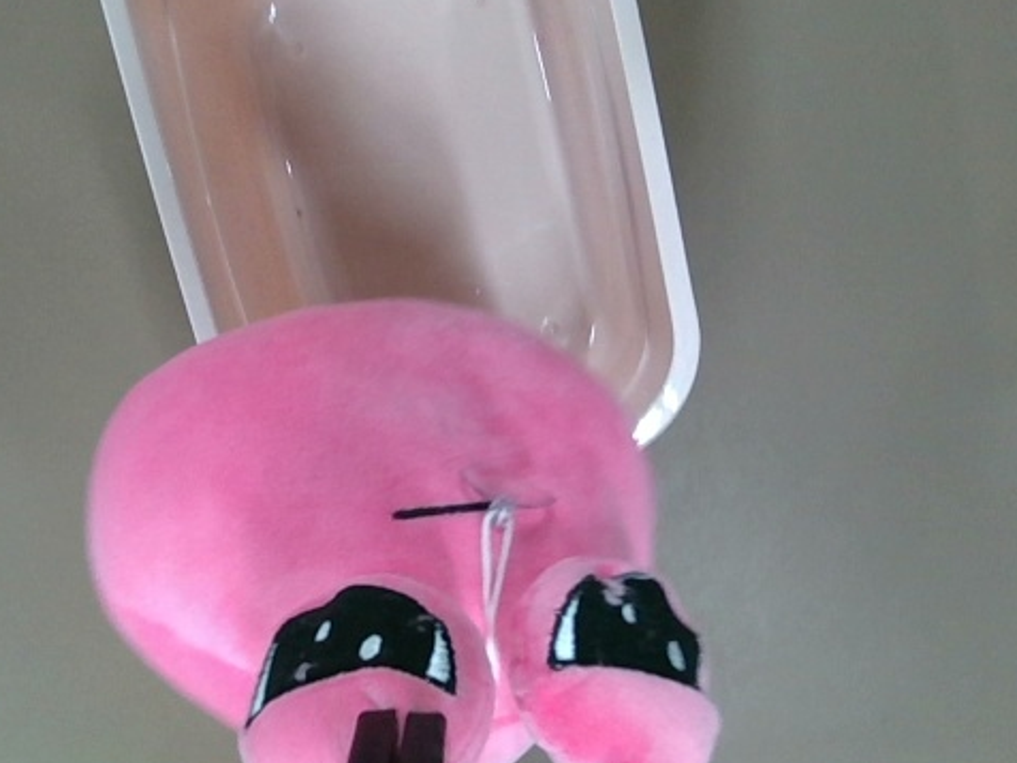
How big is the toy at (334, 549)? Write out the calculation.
True size ≈ 14.5 cm
Edge pixels: (90, 546), (650, 553)
Apparent size = √((650 - 90)² + (553 - 546)²) = 560 px
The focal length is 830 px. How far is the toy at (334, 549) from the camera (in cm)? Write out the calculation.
Depth = focal length × true size / apparent size = 830 × 14.5 / 560 = 21.5 cm
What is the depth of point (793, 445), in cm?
53.9
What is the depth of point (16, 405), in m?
0.559
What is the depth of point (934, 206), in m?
0.506
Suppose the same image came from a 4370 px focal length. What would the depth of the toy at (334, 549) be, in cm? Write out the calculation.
Depth = focal length × true size / apparent size = 4370 × 14.5 / 560 = 113.2 cm
